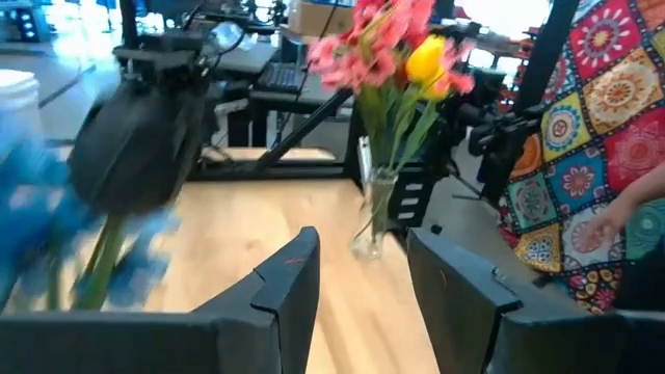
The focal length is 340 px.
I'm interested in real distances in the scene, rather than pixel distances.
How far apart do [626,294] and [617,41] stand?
1229 mm

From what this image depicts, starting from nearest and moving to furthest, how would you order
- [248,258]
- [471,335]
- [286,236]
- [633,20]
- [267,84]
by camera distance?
[471,335] → [248,258] → [286,236] → [267,84] → [633,20]

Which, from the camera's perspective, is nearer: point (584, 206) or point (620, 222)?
point (620, 222)

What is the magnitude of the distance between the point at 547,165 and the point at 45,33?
601.8 cm

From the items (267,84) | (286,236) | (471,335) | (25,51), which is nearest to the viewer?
(471,335)

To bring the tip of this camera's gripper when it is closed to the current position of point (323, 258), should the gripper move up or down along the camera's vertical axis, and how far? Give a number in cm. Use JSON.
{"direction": "down", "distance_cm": 9.2}

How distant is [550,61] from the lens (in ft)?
6.579

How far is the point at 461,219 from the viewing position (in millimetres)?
2591

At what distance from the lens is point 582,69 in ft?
5.916

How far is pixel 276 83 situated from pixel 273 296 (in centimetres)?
122.5

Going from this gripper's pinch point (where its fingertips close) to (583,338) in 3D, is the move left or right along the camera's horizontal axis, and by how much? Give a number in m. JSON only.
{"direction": "right", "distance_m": 0.021}

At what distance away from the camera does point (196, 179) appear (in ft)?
2.350

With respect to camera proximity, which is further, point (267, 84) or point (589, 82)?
point (589, 82)

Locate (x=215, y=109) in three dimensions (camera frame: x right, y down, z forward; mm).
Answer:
(-180, -122, 504)

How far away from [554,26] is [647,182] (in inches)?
41.72

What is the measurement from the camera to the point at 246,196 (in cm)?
69.1

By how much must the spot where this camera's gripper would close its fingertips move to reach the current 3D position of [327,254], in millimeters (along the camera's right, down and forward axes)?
(-23, 87, 457)

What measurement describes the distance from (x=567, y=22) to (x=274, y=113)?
1795mm

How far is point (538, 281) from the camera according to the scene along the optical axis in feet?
6.823

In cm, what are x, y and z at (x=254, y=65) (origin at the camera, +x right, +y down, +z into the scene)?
(-28.1, -43.1, 116.1)

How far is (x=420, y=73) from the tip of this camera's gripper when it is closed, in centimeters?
29.1

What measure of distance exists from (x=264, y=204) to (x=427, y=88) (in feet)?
1.374

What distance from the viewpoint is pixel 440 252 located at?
8.7 cm

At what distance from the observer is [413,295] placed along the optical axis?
506mm

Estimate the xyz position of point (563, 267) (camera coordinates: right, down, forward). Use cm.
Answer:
(134.4, 45.3, 196.4)

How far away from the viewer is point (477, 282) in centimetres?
6.9

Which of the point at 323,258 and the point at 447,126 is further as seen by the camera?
the point at 447,126
